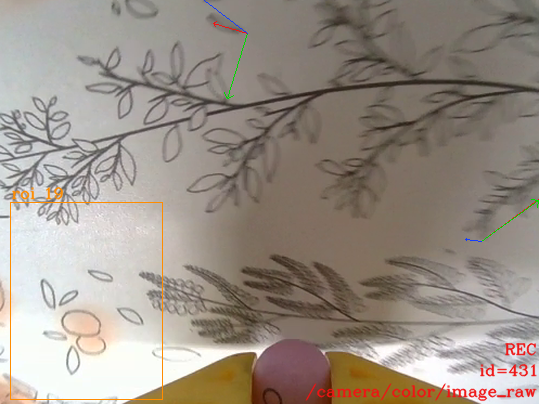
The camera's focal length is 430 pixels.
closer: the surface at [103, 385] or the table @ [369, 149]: table @ [369, 149]
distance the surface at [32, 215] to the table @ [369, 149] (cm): 7.0
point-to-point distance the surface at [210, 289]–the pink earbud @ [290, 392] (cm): 3.0
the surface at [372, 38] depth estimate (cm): 7.4
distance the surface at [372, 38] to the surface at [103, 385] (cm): 10.2
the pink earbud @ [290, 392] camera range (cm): 7.5
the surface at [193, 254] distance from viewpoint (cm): 9.2
